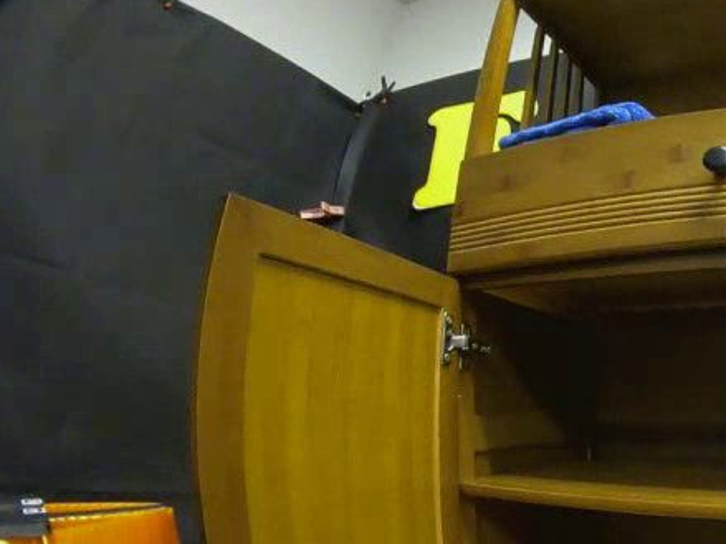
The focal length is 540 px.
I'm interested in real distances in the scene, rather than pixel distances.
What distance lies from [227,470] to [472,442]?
0.917 feet

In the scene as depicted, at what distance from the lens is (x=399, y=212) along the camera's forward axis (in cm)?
125.0

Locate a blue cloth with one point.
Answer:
[574,123]

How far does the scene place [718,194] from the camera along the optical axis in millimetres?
355

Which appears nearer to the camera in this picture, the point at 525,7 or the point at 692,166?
the point at 692,166

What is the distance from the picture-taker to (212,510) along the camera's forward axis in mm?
316

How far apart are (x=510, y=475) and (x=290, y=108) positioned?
1124mm

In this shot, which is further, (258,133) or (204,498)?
(258,133)

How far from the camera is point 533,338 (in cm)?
62.6

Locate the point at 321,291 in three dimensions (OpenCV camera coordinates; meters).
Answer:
(-0.033, 0.016, 0.419)

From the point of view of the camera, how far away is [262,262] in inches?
15.26

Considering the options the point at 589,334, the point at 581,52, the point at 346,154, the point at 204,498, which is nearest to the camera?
the point at 204,498

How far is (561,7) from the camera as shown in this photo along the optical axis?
0.773 metres

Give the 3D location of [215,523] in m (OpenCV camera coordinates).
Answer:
(-0.115, 0.170, 0.314)

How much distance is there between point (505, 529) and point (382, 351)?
0.940 ft

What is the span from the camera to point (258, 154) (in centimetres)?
121.7

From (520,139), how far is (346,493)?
47.0 cm

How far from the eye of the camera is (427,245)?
3.791ft
